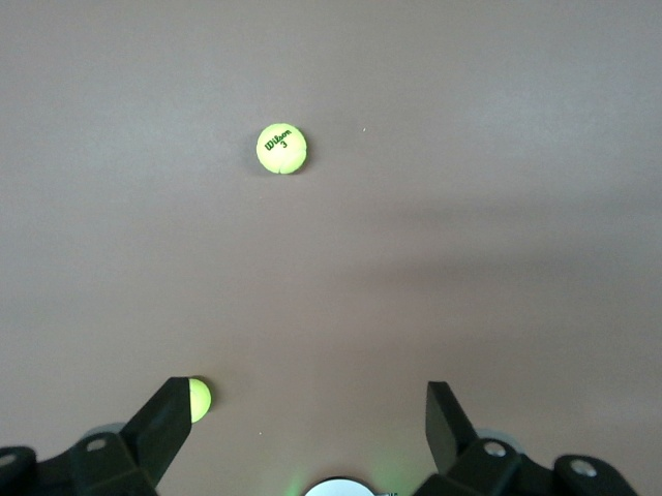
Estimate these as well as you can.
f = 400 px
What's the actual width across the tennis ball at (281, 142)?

65 millimeters

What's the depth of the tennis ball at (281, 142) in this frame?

530 millimeters

